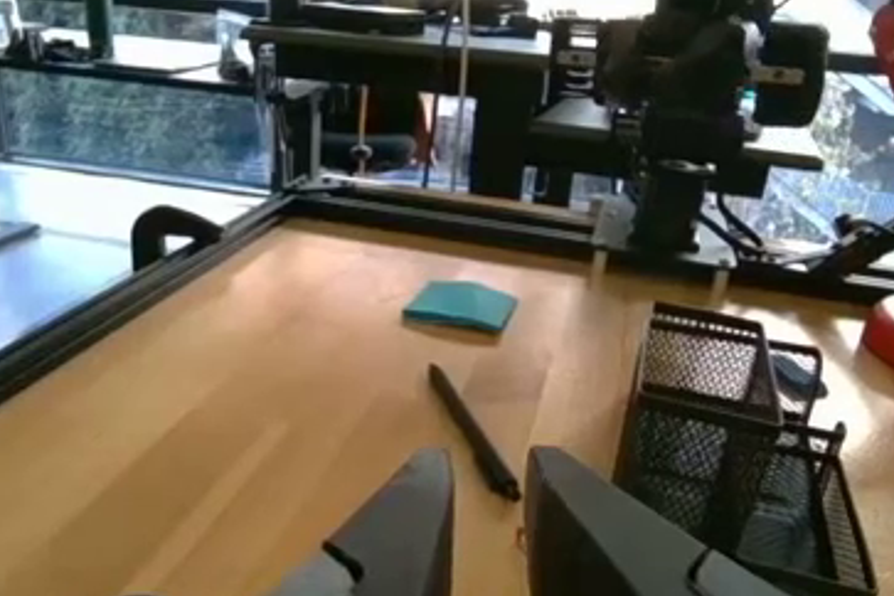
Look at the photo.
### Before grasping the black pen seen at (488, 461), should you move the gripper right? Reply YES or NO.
YES

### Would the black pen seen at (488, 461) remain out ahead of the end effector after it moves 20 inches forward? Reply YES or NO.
NO

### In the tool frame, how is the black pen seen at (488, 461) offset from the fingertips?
right by 1.3 inches, then down by 5.7 inches, then forward by 11.0 inches

